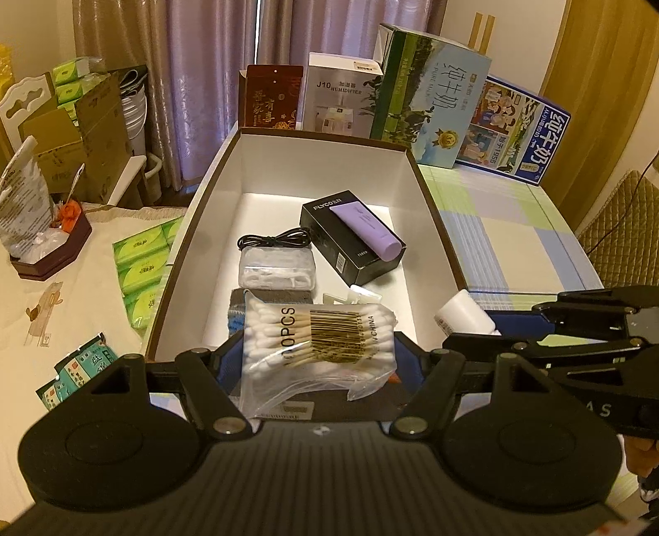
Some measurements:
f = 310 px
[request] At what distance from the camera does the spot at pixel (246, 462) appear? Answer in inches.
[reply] 1.9 in
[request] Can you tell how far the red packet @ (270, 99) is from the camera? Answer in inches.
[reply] 19.3 in
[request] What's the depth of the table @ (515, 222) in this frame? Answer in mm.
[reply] 530 mm
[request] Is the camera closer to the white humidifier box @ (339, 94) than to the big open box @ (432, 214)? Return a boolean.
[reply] false
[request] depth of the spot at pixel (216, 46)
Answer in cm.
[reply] 108.5 cm
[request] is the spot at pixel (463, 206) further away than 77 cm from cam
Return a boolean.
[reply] false
